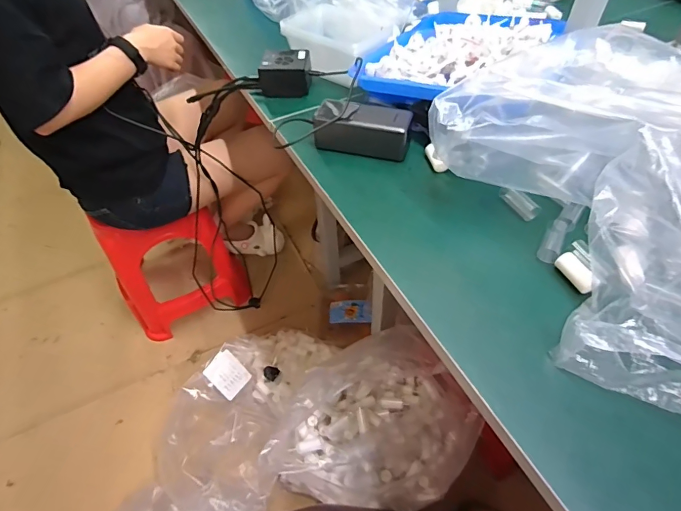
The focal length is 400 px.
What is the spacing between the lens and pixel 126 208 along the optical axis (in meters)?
0.848

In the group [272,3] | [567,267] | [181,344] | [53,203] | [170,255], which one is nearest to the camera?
[567,267]

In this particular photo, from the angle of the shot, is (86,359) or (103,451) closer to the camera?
(103,451)

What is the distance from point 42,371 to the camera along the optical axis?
1180mm

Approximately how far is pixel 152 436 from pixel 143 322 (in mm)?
314

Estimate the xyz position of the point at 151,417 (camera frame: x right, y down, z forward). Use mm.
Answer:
(-509, 436, 1084)

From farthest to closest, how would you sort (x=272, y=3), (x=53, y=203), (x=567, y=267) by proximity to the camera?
1. (x=53, y=203)
2. (x=272, y=3)
3. (x=567, y=267)

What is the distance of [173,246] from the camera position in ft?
4.765

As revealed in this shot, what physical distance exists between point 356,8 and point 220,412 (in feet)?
3.110

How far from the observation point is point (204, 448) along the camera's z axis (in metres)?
0.950

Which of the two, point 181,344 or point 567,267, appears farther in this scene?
point 181,344

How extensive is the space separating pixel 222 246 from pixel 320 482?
2.294ft

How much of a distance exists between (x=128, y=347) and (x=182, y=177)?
608mm

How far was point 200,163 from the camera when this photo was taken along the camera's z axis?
32.88 inches

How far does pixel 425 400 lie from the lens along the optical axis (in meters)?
0.841

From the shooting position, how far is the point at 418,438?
0.787 metres

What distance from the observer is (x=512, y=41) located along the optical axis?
53.1 centimetres

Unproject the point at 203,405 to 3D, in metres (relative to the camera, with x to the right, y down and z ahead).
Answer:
(-0.343, 0.373, 1.004)

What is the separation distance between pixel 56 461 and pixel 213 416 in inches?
16.96

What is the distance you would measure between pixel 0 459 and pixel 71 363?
0.884ft

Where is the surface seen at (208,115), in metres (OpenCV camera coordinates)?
(-0.243, -0.257, 0.739)

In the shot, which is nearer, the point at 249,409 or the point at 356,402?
the point at 356,402

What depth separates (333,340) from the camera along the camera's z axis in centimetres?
115.0
